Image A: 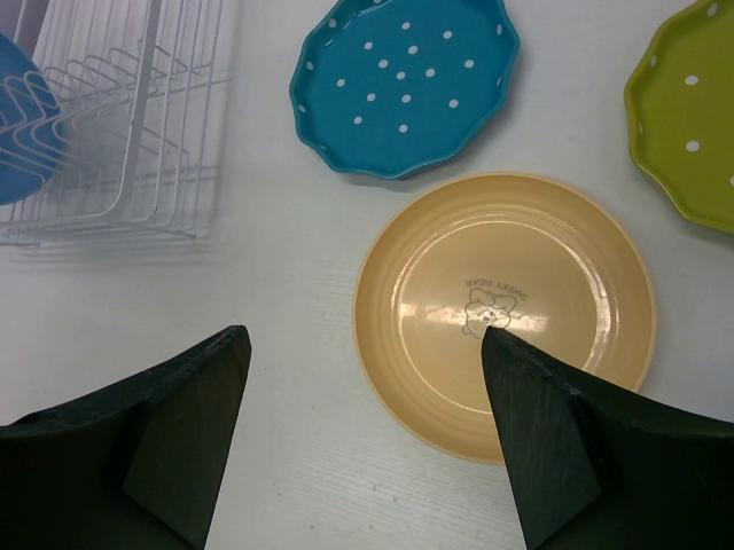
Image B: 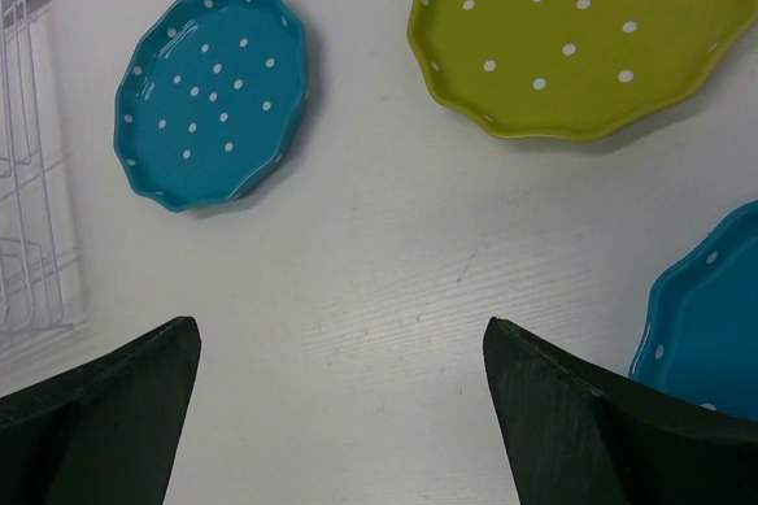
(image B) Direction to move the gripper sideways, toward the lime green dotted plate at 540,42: right.
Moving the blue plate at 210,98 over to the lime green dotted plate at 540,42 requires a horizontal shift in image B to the right.
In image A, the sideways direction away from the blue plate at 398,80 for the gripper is left.
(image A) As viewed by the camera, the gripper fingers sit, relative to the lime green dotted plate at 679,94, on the left.
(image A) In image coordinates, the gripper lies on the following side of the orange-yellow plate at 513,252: left.
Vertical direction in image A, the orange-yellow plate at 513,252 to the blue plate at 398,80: up.
